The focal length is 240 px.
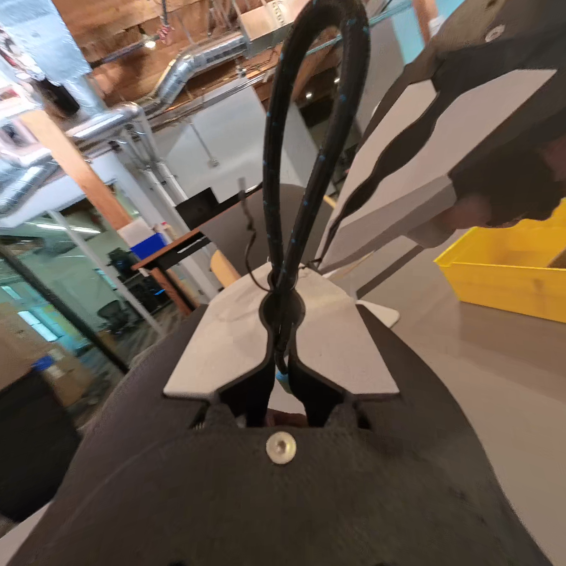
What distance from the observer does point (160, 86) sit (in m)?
2.894

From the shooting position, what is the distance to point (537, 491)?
23.0cm

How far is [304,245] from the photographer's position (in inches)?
3.23

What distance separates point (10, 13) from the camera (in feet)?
4.398

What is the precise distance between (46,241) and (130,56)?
10.466ft

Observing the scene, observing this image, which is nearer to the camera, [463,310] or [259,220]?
[463,310]

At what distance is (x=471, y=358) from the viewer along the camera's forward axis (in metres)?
0.370

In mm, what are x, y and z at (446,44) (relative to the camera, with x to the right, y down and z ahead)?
(76, -111, 110)

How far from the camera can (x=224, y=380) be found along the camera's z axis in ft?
0.217

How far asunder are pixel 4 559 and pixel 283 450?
102.5 centimetres

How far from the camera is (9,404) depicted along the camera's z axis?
2.768ft

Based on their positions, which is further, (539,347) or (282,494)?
(539,347)

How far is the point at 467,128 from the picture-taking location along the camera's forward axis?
0.088 m

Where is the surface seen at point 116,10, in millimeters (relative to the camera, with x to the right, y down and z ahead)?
(-1541, -2512, 2191)

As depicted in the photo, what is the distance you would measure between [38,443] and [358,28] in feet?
4.353

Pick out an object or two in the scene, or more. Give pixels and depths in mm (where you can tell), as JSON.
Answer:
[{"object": "long grey table", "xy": [459, 383], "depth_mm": 349}, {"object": "yellow bin", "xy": [505, 275], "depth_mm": 360}, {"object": "hdmi cable", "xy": [275, 153]}]

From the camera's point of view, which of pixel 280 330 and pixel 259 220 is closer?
pixel 280 330

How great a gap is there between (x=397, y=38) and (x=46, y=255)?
7850 millimetres
